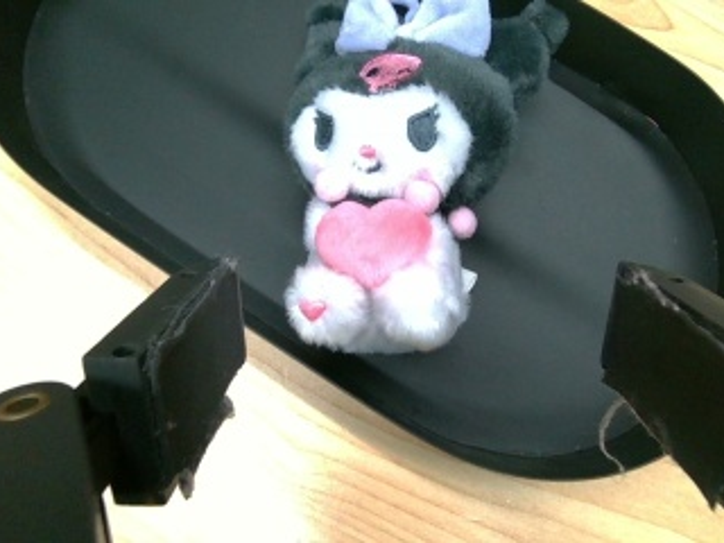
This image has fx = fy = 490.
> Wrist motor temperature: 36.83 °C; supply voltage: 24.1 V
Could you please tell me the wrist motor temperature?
The wrist motor temperature is 36.83 °C.
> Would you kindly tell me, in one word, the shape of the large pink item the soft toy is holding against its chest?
Heart
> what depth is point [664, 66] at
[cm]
17.0 centimetres.
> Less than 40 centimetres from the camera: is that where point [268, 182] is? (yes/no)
Yes.
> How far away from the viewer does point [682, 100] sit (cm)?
17.4 centimetres.
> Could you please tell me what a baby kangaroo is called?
A baby kangaroo is called a joey.
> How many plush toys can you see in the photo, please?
There is one plush toy in the photo.
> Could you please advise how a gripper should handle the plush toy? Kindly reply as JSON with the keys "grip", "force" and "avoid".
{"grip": "around the sides of the body", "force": "gentle", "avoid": "pulling on the bow or ears"}
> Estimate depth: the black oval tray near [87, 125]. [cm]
19.8 centimetres.
